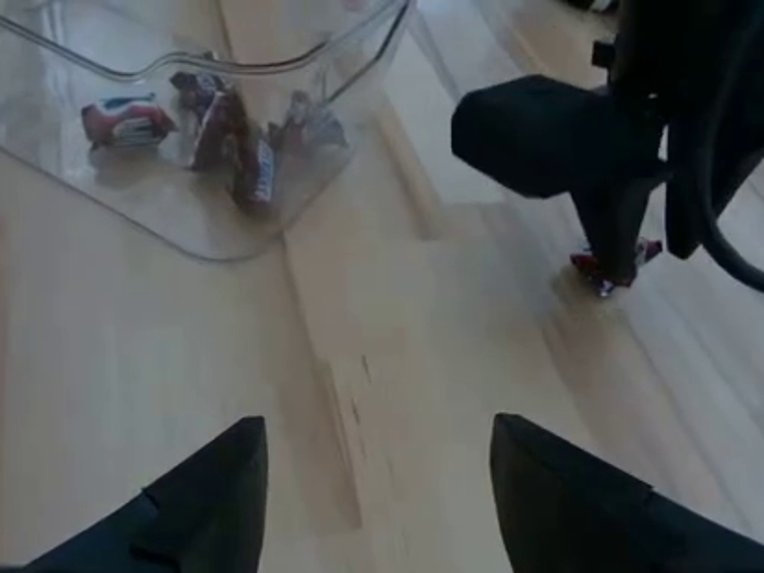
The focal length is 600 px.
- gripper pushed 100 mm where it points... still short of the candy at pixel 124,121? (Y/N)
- Y
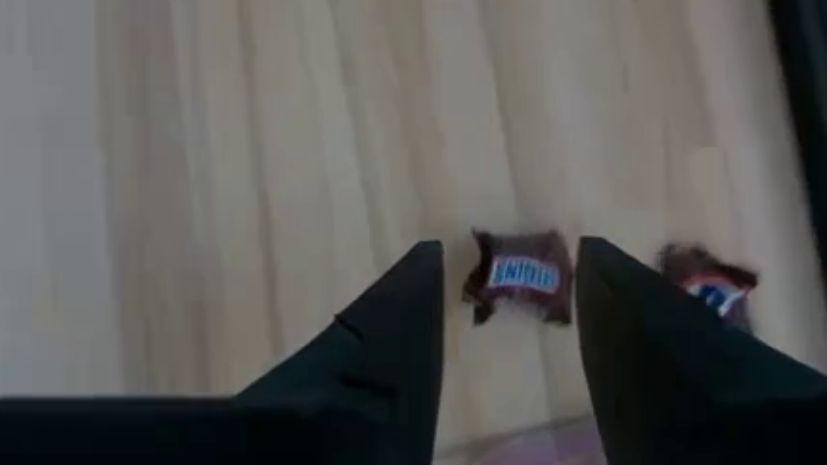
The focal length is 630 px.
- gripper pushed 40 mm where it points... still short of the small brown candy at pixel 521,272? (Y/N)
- Y
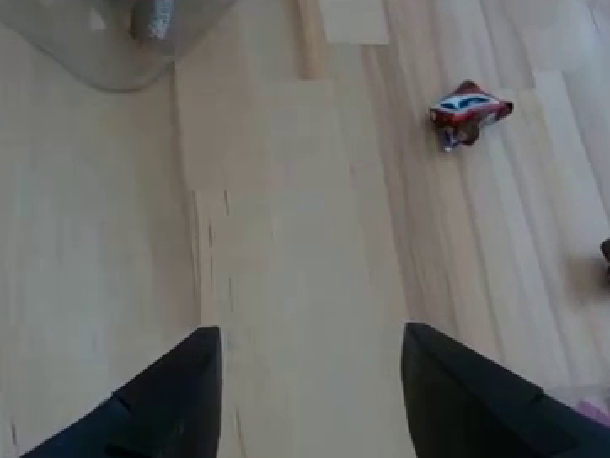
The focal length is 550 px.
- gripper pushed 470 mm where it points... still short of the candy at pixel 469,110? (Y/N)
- N
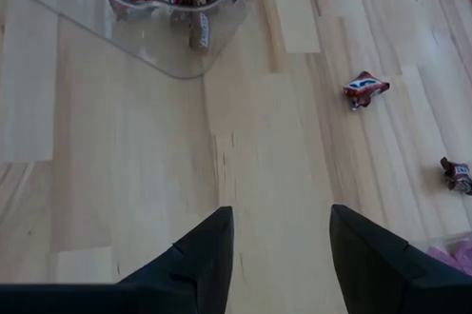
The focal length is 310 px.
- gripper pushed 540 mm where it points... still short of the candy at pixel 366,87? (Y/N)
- N
